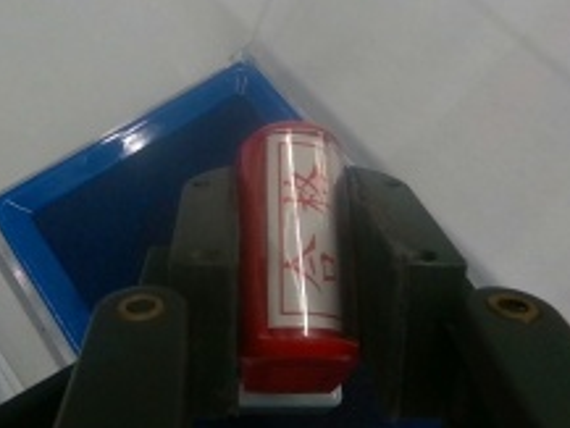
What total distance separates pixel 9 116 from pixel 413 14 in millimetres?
142

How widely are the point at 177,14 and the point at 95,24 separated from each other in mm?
28

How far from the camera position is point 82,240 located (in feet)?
0.45

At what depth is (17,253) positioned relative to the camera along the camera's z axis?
0.439ft

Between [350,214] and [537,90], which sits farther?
[537,90]

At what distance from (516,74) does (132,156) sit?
0.13 meters

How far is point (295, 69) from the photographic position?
188mm

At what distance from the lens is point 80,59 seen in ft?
0.59

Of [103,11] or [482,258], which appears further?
[103,11]

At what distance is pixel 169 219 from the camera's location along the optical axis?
0.14 metres

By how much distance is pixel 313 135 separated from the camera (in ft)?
0.33

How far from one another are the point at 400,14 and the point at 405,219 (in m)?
0.14

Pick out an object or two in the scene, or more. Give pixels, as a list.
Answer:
- clear hinged lid standing open (119, 208)

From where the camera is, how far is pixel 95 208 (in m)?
0.14

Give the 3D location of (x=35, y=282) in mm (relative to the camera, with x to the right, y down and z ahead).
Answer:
(-59, 16, 132)

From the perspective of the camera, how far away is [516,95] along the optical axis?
0.19m

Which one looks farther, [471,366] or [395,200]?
[395,200]

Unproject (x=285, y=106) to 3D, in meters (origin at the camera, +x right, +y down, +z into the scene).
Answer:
(0.000, -0.030, 0.159)
